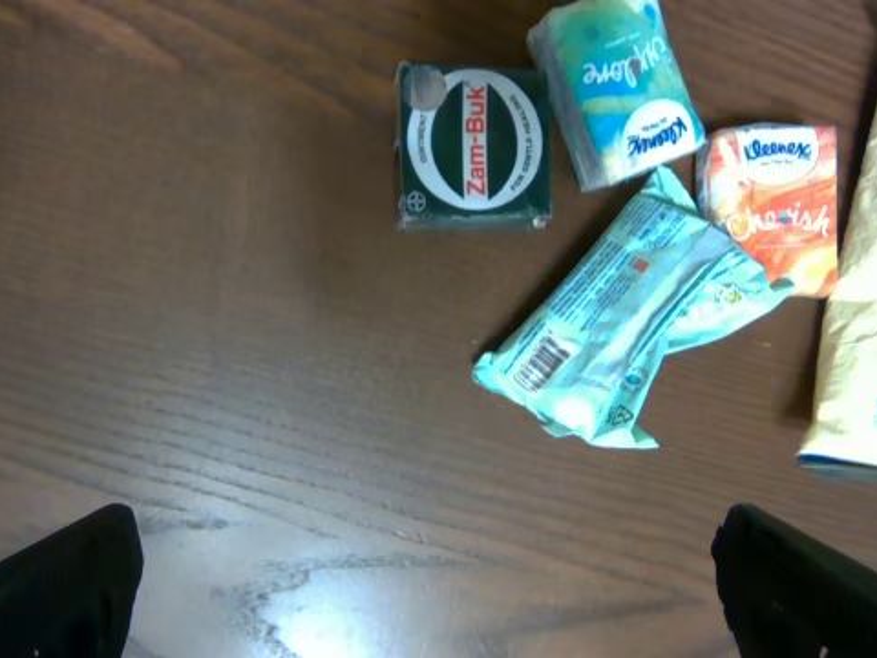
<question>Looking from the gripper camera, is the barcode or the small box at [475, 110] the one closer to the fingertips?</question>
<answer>the barcode</answer>
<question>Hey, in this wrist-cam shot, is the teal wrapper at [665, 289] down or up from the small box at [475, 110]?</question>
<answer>down</answer>
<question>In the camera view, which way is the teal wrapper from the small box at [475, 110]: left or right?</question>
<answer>right</answer>
